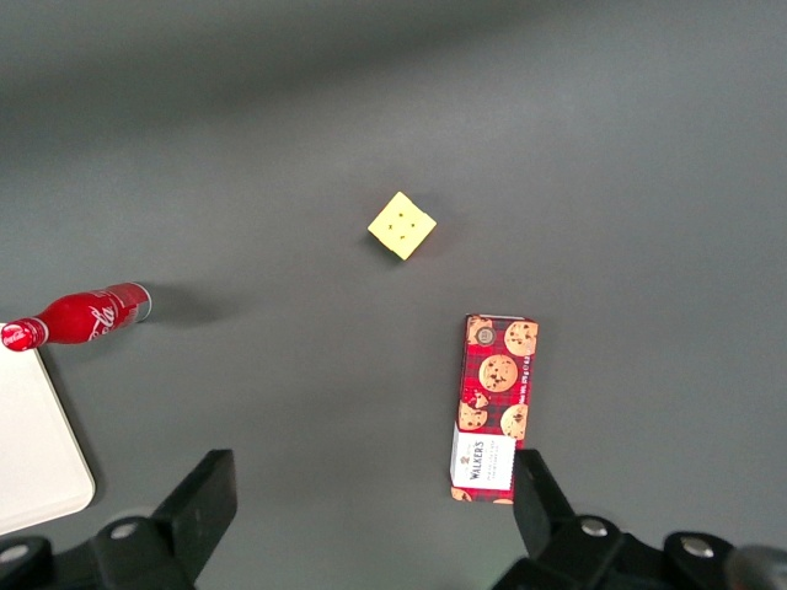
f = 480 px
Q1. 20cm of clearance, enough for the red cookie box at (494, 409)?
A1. yes

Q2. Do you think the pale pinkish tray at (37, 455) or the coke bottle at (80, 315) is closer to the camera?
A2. the coke bottle

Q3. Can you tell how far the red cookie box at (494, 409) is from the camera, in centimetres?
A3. about 59.6cm

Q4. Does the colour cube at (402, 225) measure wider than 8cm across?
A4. no

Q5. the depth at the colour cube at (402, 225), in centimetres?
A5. about 54.5cm

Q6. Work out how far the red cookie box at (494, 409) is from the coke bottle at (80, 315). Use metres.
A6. about 0.476m

